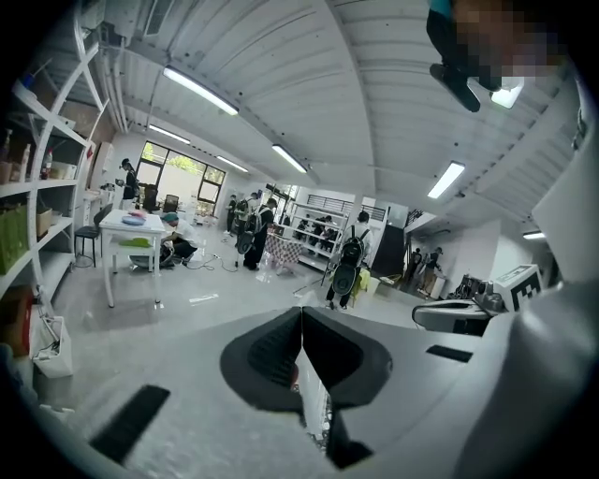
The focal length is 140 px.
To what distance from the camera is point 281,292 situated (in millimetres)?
2273

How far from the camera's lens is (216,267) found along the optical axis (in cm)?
235.7

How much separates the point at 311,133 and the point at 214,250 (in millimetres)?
3297

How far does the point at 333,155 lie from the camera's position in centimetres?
287.8

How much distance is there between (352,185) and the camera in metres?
4.153

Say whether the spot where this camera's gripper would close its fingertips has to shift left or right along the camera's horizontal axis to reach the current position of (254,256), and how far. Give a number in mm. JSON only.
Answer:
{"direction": "left", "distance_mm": 916}

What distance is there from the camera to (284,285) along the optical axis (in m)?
2.575

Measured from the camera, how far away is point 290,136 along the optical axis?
2.554m

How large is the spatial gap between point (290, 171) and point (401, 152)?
11.064 ft

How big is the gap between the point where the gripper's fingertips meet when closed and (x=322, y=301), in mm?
2451

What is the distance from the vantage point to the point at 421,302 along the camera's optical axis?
2.964 metres

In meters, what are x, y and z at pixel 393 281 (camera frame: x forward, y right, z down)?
(3.243, 2.478, 1.134)

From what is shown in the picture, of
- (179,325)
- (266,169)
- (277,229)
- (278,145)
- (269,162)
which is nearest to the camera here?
(179,325)

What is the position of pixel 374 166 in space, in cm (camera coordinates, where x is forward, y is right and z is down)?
(240.2, 147.2, -139.5)

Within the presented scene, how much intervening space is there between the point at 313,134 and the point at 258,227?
2.057 m

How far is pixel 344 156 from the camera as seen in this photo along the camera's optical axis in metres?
2.780

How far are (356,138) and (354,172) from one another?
1.282 meters

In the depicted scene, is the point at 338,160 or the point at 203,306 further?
the point at 338,160

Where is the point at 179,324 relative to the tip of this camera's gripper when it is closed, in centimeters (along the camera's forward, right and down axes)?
(85.5, -113.6, 75.7)

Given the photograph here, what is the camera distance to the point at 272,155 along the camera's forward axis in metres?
3.595

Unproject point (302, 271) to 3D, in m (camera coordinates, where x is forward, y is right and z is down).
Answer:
(3.680, 0.089, 0.891)

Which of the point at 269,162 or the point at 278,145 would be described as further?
the point at 269,162

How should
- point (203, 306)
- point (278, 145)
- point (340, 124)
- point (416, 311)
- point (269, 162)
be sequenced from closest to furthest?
point (416, 311), point (203, 306), point (340, 124), point (278, 145), point (269, 162)

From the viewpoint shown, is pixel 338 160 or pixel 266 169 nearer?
pixel 338 160

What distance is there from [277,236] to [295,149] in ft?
6.950

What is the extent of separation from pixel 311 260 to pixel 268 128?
146.52 inches

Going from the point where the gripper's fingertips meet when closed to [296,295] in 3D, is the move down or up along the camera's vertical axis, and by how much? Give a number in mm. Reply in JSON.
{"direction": "down", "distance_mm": 925}
